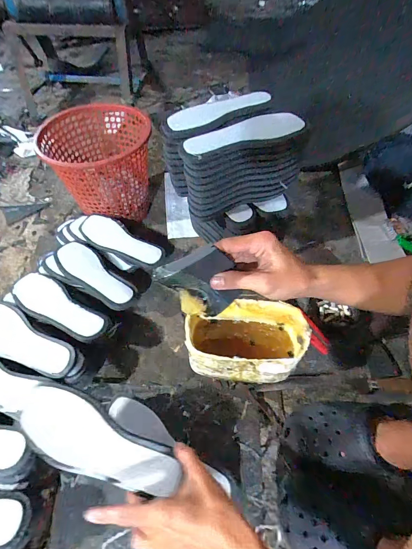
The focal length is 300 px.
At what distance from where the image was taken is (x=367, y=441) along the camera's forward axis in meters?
0.47

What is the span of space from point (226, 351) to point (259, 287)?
0.921ft

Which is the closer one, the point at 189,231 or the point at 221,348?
the point at 221,348

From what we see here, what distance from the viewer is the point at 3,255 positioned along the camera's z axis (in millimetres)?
767

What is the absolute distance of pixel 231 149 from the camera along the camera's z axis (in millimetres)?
525

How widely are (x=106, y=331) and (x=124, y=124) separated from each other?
0.53 meters

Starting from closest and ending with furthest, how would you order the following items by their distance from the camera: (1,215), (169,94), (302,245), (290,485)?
(290,485) < (302,245) < (1,215) < (169,94)

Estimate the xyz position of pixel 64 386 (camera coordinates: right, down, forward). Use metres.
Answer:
(-0.191, 0.152, 0.401)

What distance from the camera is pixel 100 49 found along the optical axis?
1.28m

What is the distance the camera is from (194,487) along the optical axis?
0.34 meters

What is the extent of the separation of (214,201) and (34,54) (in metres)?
1.29

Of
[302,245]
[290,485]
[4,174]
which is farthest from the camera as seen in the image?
[4,174]

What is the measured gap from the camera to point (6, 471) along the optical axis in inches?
16.78

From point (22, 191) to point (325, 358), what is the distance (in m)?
0.96

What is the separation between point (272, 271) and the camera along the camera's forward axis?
0.33 metres

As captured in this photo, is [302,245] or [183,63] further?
[183,63]

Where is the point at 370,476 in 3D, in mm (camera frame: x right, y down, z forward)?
(242, 298, 449)

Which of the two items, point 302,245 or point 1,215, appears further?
point 1,215

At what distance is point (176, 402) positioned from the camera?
54.6cm

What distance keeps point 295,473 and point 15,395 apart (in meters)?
0.47

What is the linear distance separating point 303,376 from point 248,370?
0.14m

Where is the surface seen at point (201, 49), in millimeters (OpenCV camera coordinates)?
(-17, -898, 1178)

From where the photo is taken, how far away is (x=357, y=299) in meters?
0.37
